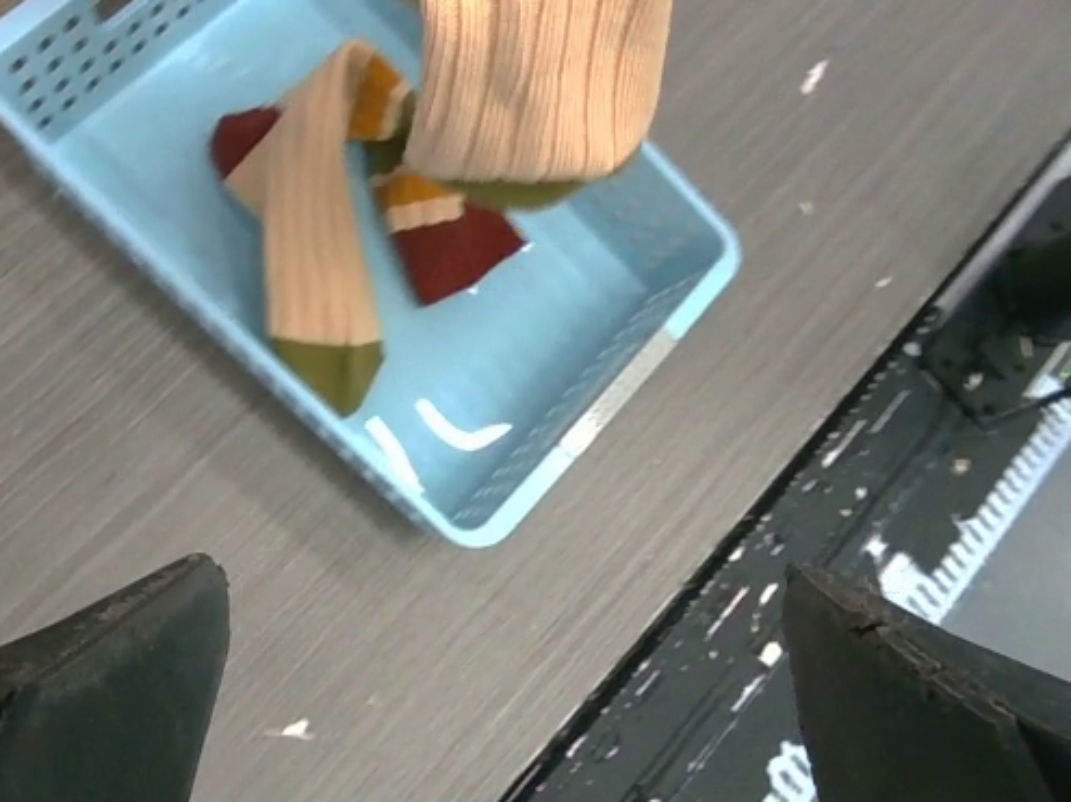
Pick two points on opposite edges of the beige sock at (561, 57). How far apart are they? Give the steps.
Physical size: about 6.1 cm
Edge pixels: (423, 57), (664, 57)
Size in the image = 664 - 423 = 241 px
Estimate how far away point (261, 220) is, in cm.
45.8
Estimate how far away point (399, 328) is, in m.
0.491
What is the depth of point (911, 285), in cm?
59.8
